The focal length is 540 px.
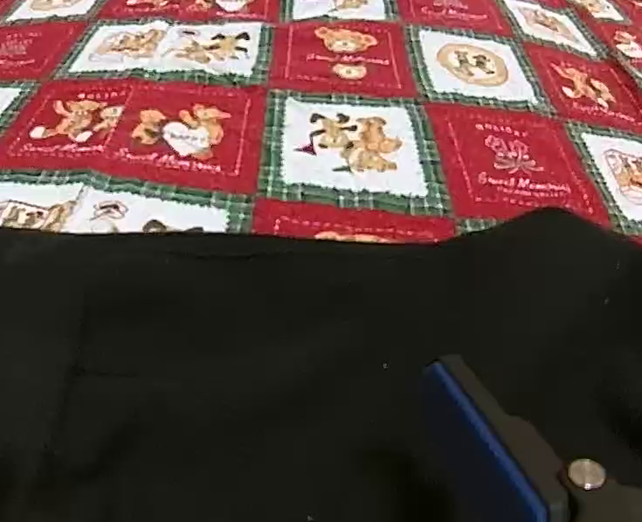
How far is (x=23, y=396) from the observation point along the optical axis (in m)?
0.152

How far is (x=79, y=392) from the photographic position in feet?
0.517

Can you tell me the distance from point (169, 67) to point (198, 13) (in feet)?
0.285

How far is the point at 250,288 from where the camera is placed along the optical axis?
19.0 centimetres

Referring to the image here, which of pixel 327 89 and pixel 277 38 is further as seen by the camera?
pixel 277 38

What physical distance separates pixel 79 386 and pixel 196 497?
5.4cm

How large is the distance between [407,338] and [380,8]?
0.302m

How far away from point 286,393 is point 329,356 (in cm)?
2.0

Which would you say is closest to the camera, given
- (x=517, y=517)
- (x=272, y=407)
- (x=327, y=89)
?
(x=517, y=517)

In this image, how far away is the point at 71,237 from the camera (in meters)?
0.189

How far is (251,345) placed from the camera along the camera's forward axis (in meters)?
0.179

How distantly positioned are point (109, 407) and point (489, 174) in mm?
213

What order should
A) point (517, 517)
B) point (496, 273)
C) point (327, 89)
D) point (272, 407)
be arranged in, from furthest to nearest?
point (327, 89) → point (496, 273) → point (272, 407) → point (517, 517)

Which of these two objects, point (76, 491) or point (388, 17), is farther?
point (388, 17)

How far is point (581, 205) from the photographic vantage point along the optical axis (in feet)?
0.861

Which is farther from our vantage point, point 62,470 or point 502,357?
point 502,357

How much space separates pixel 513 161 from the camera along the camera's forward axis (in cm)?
28.1

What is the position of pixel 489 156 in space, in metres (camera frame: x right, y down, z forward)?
(0.094, -0.054, 0.281)

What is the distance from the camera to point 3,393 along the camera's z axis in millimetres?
151

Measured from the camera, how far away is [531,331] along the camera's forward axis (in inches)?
7.00

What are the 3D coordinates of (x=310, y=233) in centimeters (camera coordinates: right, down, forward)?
(-0.5, -1.2, 23.5)

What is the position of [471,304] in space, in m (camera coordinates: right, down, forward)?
(0.055, 0.016, 0.189)

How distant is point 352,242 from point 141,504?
0.123 meters
